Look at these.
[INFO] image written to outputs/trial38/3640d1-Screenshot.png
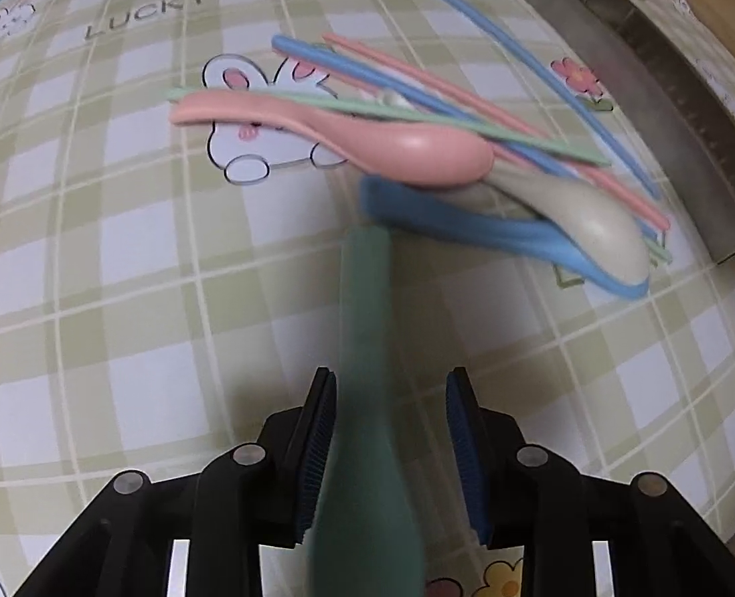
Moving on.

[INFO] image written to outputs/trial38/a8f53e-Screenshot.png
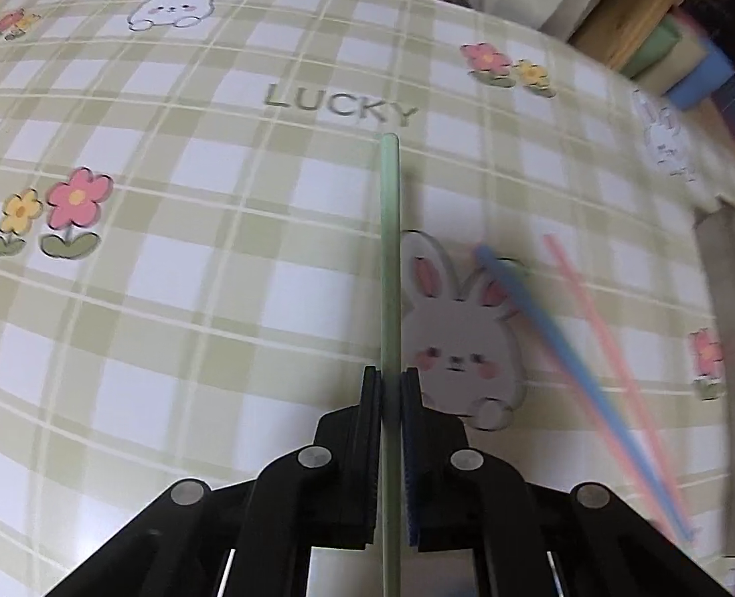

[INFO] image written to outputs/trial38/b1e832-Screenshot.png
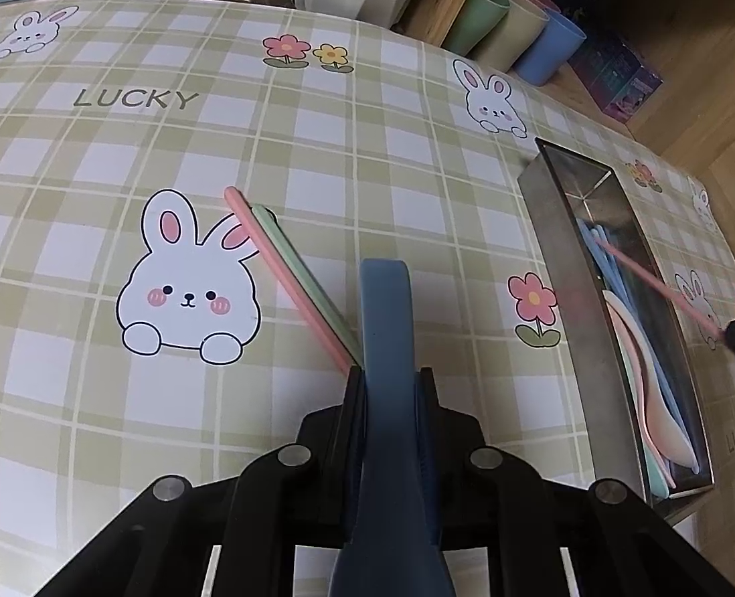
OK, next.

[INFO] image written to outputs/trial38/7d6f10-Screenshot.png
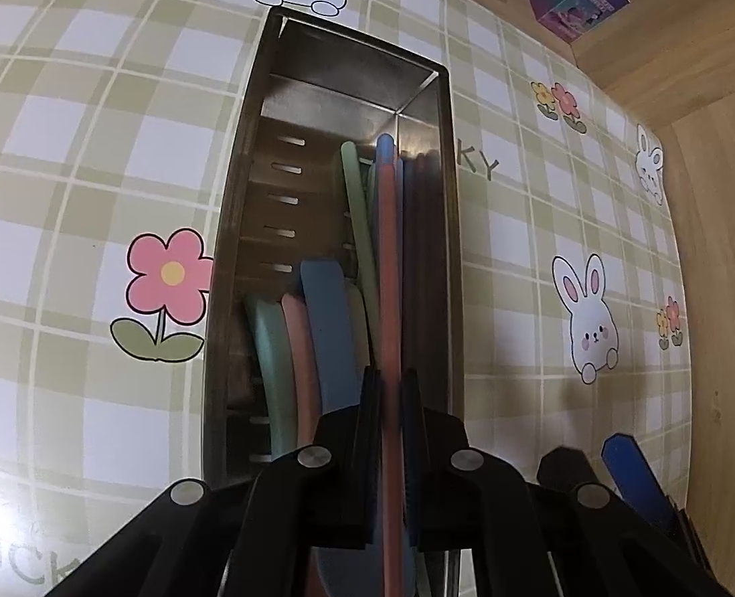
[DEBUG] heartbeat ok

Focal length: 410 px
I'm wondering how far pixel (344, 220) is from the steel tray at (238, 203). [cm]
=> The segment joining the steel tray at (238, 203) and pixel (344, 220) has a length of 7.1 cm.
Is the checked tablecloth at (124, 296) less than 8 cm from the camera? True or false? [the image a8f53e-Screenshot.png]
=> false
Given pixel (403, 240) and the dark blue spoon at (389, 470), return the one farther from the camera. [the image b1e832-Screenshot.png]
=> Of pixel (403, 240) and the dark blue spoon at (389, 470), the one farther from the camera is pixel (403, 240).
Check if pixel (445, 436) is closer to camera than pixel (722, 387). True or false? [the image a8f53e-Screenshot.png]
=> true
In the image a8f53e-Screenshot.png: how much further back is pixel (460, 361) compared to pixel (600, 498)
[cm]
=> Pixel (460, 361) is more remote from the camera than pixel (600, 498) by 12.0 cm.
